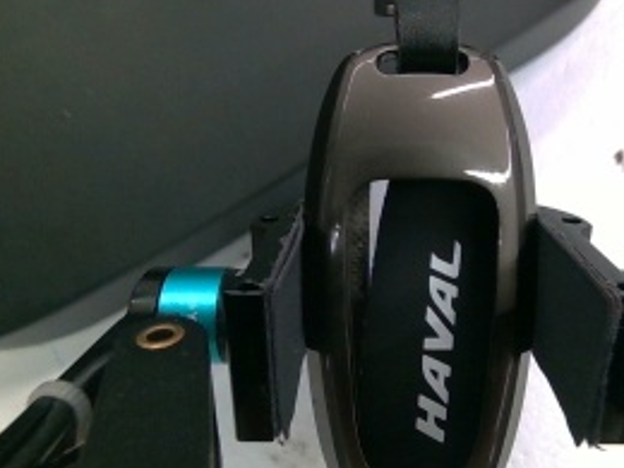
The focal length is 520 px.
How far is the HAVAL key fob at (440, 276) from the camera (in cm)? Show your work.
Actual size ≈ 3.3 cm
Endpoints: (304, 270), (515, 280)
Size in the image = √((515 − 304)² + (280 − 270)²) = 211 px
Distance from the camera = focal length × actual size / size in the image = 520 × 3.3 / 211 = 8.1 cm
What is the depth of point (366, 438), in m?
0.083
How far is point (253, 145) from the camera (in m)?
0.158
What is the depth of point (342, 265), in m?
0.081
